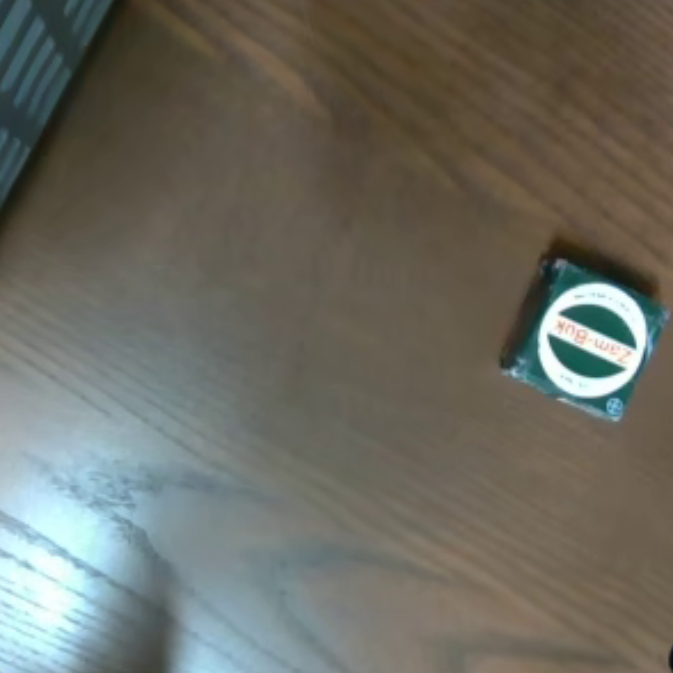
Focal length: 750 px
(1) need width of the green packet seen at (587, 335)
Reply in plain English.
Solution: Probably around 6.4 centimeters.
